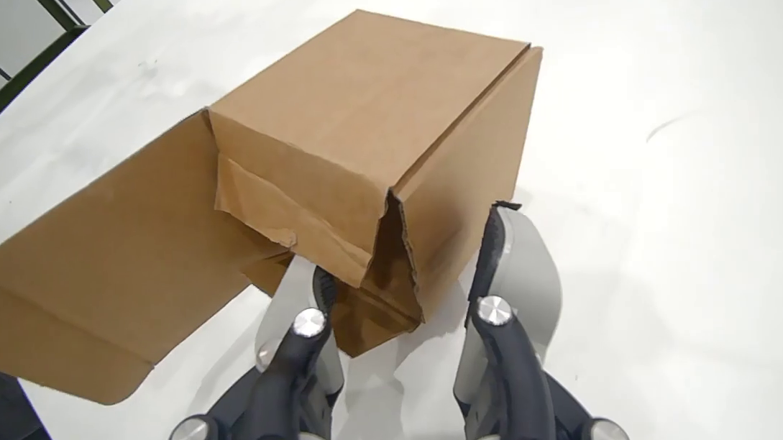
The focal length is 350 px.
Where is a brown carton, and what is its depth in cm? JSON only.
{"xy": [369, 153], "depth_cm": 8.8}
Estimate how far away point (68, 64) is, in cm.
39.7
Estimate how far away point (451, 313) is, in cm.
15.8
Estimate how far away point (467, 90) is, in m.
0.099
